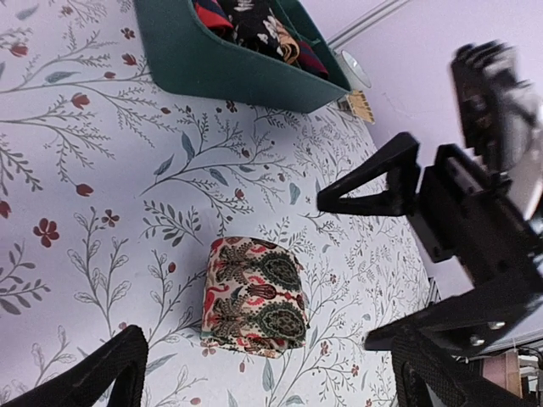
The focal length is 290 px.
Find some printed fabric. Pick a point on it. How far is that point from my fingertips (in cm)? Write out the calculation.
Where the fingertips would meet: pixel (270, 345), depth: about 9.4 cm
Printed fabric: pixel (253, 315), depth: about 16.5 cm
Ahead = object depth - fingertip depth = 16.5 - 9.4 = 7.1 cm
Right of the fingertips: about -1.0 cm
Down from the fingertips: about 1.9 cm
Distance = sqrt(ahead^2 + right^2 + down^2) = sqrt(7.1^2 + (-1.0)^2 + 1.9^2) = 7.4 cm
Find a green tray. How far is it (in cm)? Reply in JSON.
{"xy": [193, 63], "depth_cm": 21.7}
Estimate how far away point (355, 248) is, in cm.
40.8
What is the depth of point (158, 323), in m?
0.171
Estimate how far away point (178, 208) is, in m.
0.219
